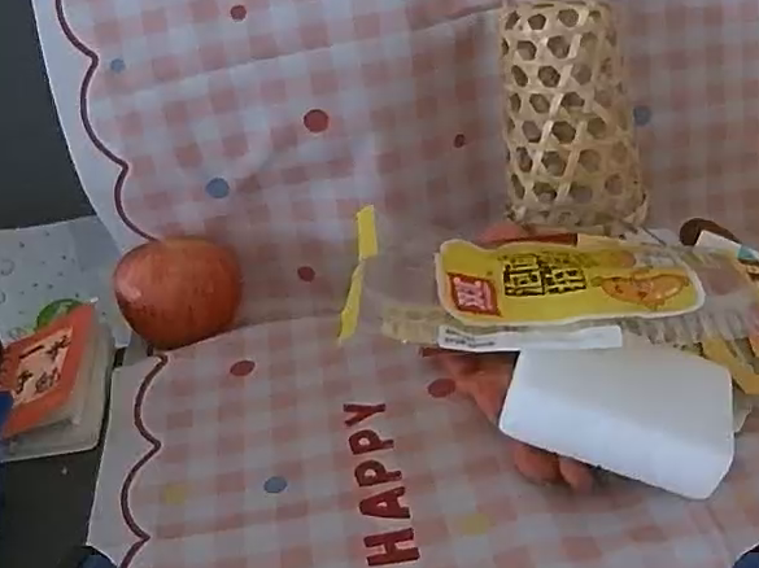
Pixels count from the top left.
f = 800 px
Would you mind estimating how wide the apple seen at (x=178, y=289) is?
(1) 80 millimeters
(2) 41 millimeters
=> (1) 80 millimeters
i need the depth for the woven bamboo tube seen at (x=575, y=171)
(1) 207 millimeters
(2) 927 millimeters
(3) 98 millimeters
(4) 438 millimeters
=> (4) 438 millimeters
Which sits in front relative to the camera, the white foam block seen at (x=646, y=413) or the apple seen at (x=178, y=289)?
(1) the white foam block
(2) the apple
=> (1) the white foam block
